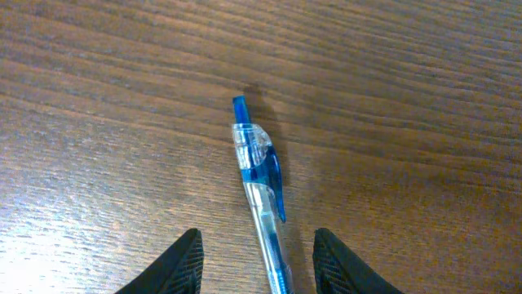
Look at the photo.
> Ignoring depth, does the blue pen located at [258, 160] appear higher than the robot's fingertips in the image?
Yes
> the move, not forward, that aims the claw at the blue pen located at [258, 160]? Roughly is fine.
0 centimeters left; 2 centimeters up
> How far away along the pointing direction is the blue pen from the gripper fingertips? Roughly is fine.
Roughly 2 centimeters
